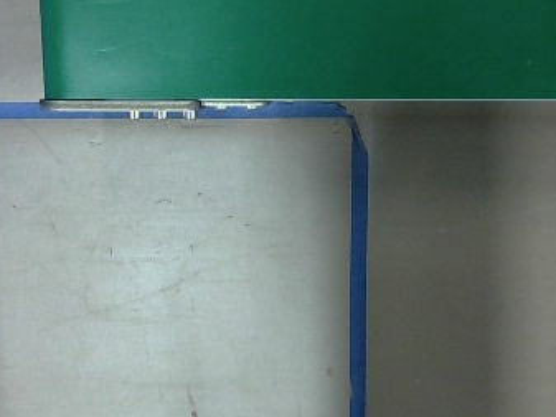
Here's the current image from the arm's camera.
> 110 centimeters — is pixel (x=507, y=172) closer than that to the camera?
yes
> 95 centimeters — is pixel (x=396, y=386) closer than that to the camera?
yes
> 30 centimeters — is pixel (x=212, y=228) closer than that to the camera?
no
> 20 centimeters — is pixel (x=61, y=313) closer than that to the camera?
no
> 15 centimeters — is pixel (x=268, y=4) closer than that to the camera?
no
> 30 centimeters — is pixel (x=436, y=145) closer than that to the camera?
no
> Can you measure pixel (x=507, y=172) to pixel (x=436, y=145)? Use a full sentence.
The vector from pixel (x=507, y=172) to pixel (x=436, y=145) has a length of 4.5 centimeters.
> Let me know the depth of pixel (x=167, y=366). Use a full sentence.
From the lens, pixel (x=167, y=366) is about 48.1 centimeters away.
